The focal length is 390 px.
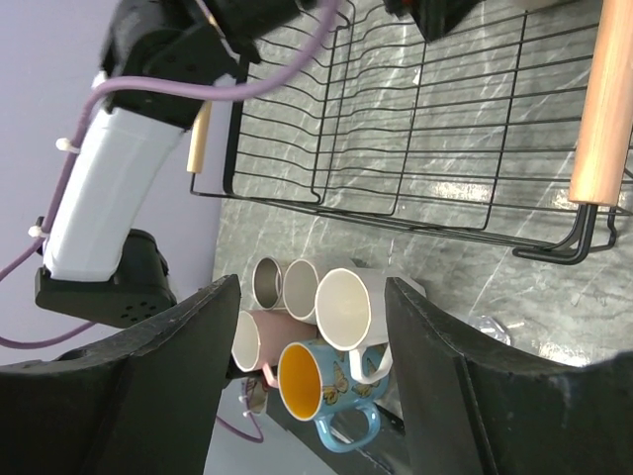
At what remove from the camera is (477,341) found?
83 millimetres

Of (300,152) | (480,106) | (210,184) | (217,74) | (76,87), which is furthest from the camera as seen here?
(210,184)

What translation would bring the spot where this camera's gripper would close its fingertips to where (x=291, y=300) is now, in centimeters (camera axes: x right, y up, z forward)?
(-3.9, -6.9, 37.4)

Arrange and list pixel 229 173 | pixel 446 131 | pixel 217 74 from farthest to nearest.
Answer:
pixel 229 173
pixel 446 131
pixel 217 74

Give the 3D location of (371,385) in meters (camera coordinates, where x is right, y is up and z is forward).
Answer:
(0.056, -0.178, 0.461)

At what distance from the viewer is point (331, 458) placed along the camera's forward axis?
0.549m

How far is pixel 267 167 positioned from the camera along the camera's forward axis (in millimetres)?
744

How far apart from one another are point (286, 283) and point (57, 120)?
55.4 cm

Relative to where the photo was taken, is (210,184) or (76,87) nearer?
(76,87)

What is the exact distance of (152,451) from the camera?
0.255 feet

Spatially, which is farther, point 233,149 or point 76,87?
point 76,87

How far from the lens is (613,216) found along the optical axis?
0.319m

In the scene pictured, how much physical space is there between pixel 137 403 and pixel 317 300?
1.186 feet

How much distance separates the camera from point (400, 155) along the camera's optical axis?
1.633 ft

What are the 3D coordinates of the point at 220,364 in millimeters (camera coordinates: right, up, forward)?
(-33, -41, 122)

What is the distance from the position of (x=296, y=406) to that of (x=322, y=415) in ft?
0.143

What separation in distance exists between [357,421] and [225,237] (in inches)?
19.52

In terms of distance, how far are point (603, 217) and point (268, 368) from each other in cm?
41.5

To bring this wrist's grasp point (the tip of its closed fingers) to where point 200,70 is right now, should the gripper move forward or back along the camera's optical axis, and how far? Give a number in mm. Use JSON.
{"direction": "forward", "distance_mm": 96}

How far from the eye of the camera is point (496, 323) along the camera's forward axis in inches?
15.33

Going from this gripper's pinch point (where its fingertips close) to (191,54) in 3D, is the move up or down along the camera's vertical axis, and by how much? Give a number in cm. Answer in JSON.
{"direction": "up", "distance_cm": 12.9}

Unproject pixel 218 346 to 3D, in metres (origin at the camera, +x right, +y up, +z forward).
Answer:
(-0.033, -0.035, 0.121)

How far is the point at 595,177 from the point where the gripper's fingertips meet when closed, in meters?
0.131

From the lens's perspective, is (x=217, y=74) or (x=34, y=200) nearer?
(x=217, y=74)

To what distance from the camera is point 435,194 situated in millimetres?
454

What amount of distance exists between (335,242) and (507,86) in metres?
0.300

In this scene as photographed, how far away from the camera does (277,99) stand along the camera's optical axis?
73.1 cm
